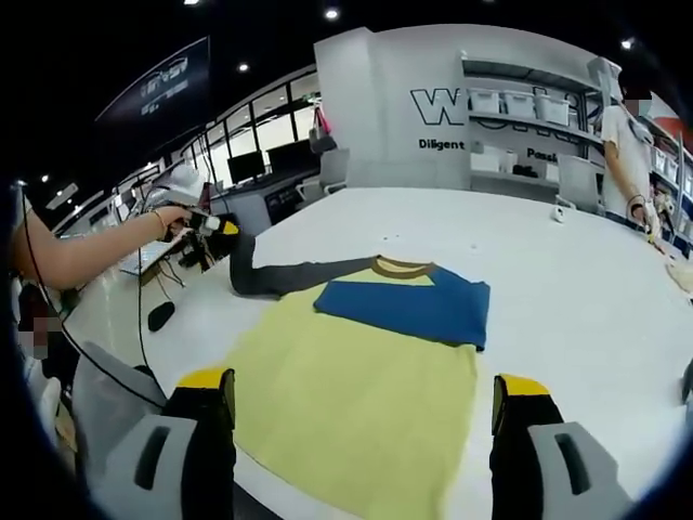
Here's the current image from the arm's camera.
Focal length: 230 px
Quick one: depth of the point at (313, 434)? 8 in
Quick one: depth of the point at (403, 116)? 85 in
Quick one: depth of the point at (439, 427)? 8 in
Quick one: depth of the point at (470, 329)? 11 in
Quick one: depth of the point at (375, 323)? 13 in
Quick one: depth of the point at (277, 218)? 88 in
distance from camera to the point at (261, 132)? 136 in
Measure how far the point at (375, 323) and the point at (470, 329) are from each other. 6 in
